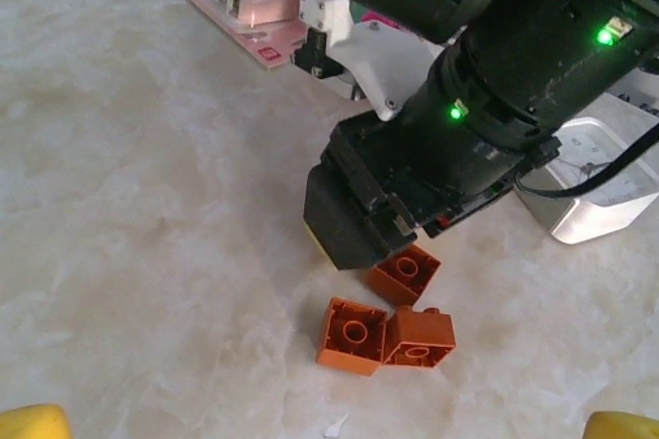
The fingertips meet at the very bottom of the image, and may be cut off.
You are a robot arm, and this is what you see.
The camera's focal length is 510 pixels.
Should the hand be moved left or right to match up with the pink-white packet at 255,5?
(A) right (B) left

(B) left

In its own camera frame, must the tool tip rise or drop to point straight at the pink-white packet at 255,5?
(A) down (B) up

(B) up

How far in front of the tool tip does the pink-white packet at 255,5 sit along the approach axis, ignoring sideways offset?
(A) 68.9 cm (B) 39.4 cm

(B) 39.4 cm

